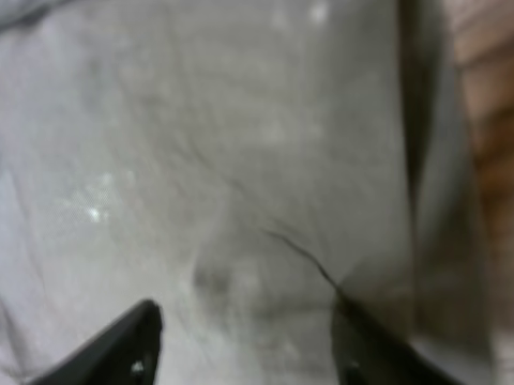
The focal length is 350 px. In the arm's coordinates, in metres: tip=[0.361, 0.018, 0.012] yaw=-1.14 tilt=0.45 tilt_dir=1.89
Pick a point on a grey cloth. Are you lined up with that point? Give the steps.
Grey cloth: at (195, 133)
Where the gripper would land: (275, 274)
Offset right in the image ≈ -0.028 m
Offset up in the image ≈ 0.044 m
Image right, in the arm's axes = (cos(yaw), sin(yaw)) = (cos(-1.14), sin(-1.14)) = (0.418, -0.909)
Image up, in the arm's axes = (-sin(yaw), cos(yaw)) = (0.909, 0.418)
Move = offset right · image right + offset up · image up = -0.028 · (0.418, -0.909) + 0.044 · (0.909, 0.418) = (0.028, 0.044) m
Target = tip + move = (0.361, 0.018) + (0.028, 0.044) = (0.389, 0.062) m
Distance to move = √(0.028² + 0.044²) = 0.052 m
Lined up (within 0.02 m)? 0.052 ≥ 0.02, so no
